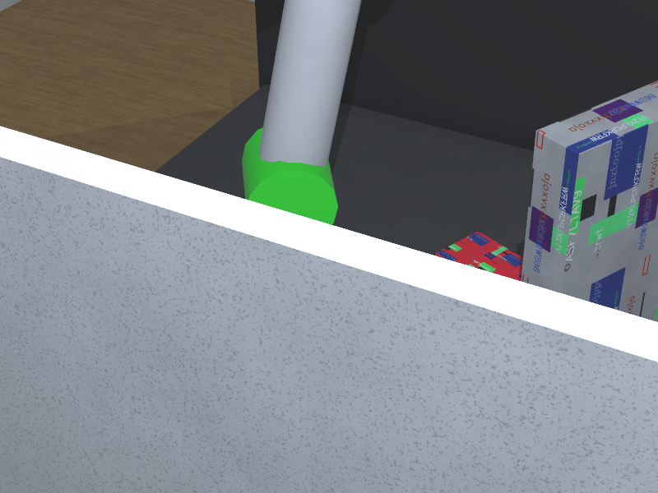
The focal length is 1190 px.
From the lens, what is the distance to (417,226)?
1.497 m

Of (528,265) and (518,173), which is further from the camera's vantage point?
(518,173)

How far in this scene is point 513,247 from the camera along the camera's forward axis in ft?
4.780

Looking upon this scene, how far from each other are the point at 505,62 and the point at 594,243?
19.79 inches

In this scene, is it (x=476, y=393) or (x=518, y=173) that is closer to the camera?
(x=476, y=393)

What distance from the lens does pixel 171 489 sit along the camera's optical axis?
0.560m

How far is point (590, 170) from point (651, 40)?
1.493 ft

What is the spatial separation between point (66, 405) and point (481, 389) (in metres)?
0.229

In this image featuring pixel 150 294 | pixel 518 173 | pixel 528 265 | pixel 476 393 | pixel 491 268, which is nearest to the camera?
pixel 476 393

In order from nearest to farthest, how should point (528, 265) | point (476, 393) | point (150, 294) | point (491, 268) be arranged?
point (476, 393)
point (150, 294)
point (528, 265)
point (491, 268)

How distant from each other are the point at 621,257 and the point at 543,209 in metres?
0.115

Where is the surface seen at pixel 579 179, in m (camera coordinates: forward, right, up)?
(1.091, 0.229, 0.061)

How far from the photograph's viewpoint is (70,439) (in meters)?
0.581

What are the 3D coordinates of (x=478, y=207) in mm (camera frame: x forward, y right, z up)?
(1531, 192, 50)

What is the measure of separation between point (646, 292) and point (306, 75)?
426 millimetres

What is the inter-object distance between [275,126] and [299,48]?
94mm

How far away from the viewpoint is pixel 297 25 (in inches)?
46.31

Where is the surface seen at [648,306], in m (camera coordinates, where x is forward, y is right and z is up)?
(1.277, 0.343, -0.065)

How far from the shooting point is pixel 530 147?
1645 millimetres

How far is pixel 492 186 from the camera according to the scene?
157.1 cm

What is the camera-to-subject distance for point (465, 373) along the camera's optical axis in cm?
42.8

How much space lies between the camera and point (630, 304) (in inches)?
49.28
